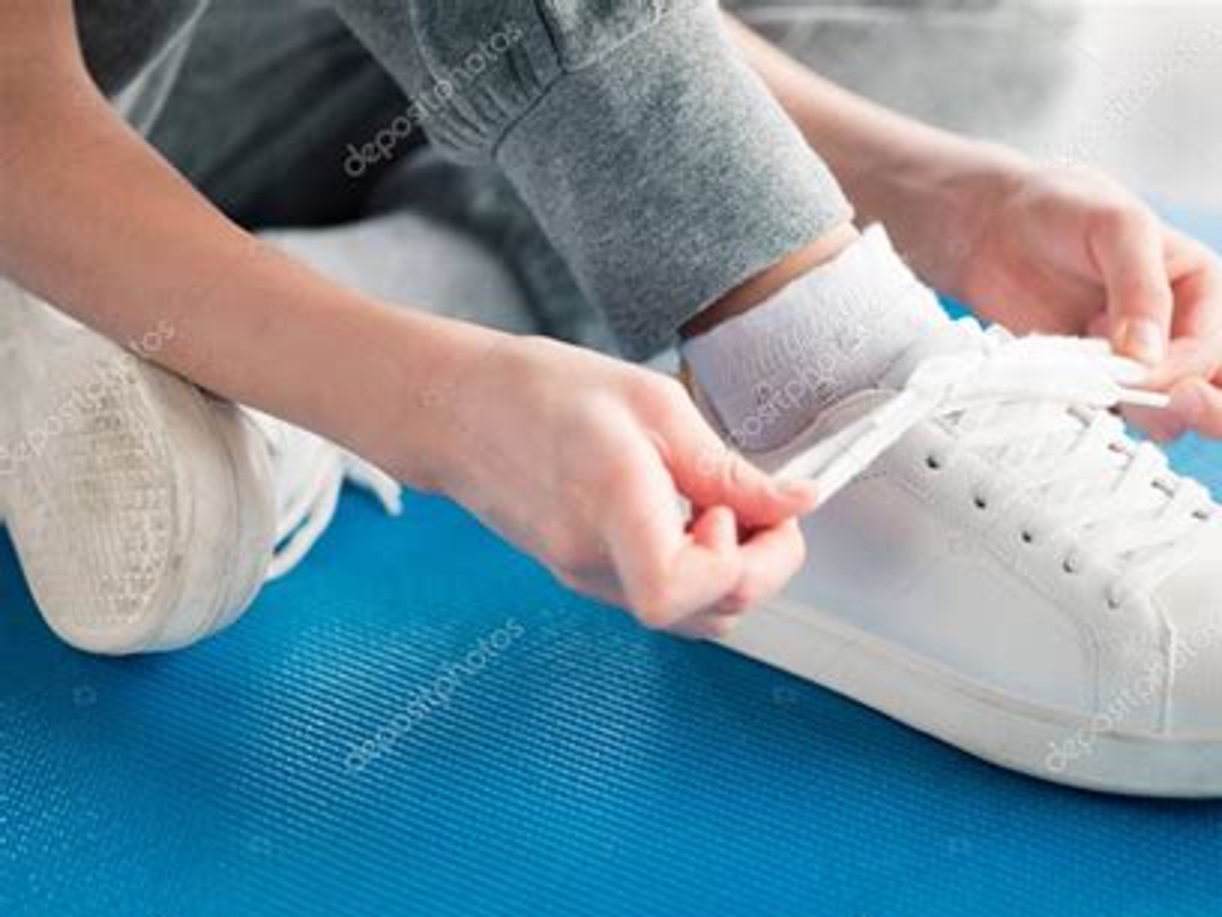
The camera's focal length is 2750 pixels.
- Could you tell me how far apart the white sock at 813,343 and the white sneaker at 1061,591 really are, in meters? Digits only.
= 0.107
